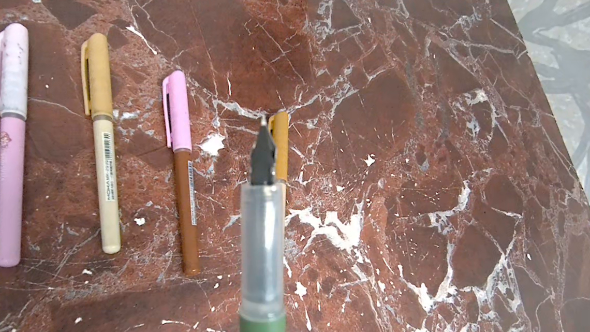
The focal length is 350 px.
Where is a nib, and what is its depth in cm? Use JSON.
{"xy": [262, 159], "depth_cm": 8.3}
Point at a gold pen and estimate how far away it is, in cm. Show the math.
Location: (96, 73)
Edge pixels: (93, 35), (109, 253)
Span in pixels = sqrt((109 - 93)**2 + (253 - 35)**2) = 219 px
Actual span ~ 13.9 cm
Distance from the camera = focal length * actual span / span in pixels = 350 * 13.9 / 219 = 22.2 cm
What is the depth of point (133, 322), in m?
0.21
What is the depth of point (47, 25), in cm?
23.7
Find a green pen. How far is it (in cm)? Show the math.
Location: (262, 194)
Edge pixels: (240, 317), (285, 317)
Span in pixels = 285 - 240 = 45 px
Actual span ~ 1.1 cm
Distance from the camera = focal length * actual span / span in pixels = 350 * 1.1 / 45 = 8.6 cm
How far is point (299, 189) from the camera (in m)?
0.29
